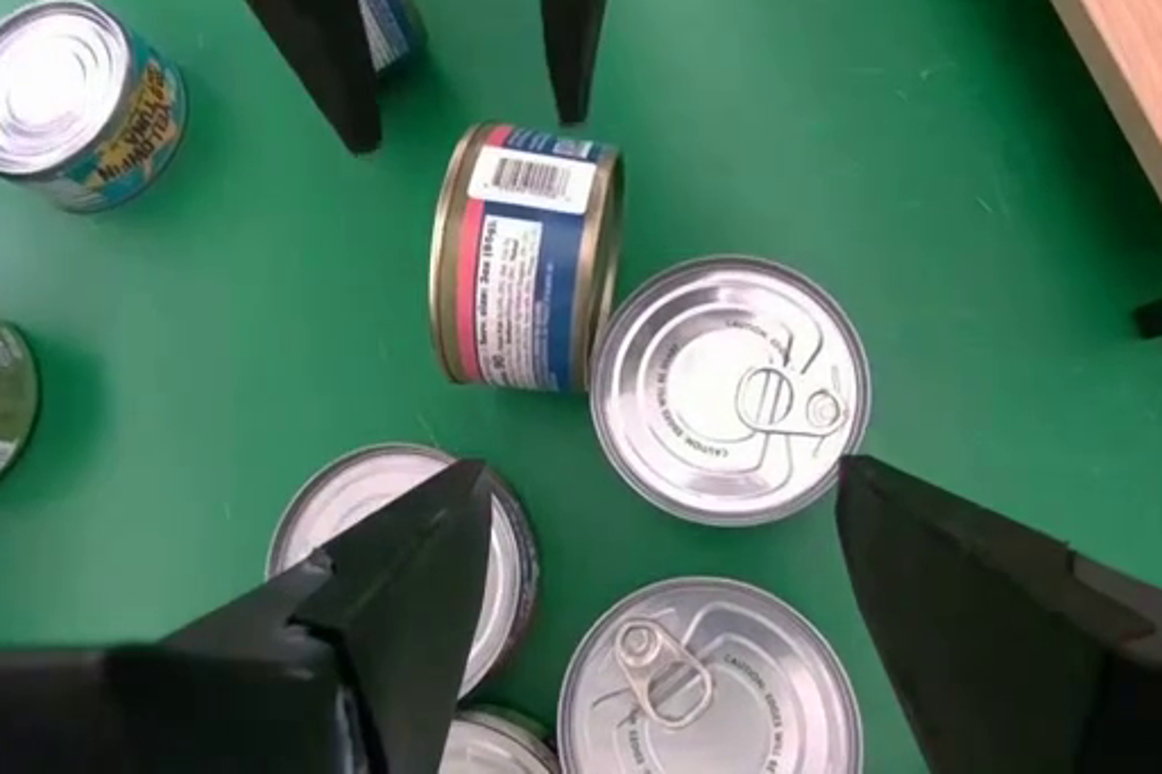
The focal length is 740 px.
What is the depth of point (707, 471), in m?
0.226
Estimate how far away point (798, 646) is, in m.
0.210
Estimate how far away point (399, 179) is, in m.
0.303
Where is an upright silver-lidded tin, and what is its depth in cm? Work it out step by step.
Location: (730, 390)
Edges: (650, 502), (808, 278)
Apparent size = sqrt((808 - 650)^2 + (502 - 278)^2) = 274 px
Real size ≈ 8.6 cm
Distance = focal length * real size / apparent size = 740 * 8.6 / 274 = 23.2 cm
